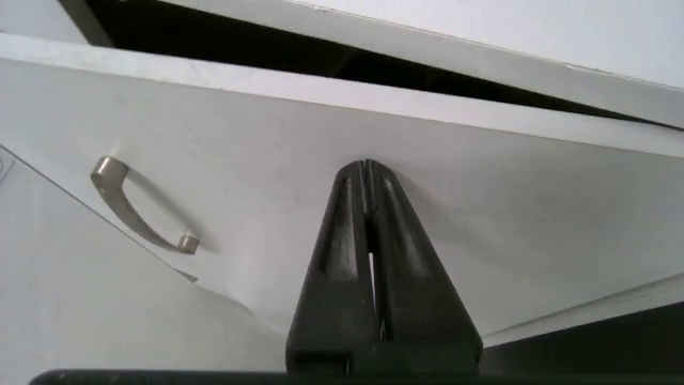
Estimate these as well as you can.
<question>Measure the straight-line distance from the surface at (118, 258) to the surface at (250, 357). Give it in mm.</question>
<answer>471mm</answer>
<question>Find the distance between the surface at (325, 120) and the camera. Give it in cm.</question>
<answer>12.3cm</answer>
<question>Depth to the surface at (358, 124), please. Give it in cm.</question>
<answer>12.1cm</answer>
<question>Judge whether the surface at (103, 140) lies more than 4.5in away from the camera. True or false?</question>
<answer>True</answer>
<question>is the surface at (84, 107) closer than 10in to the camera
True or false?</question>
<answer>True</answer>
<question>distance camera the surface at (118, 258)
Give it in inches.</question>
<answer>38.4in</answer>
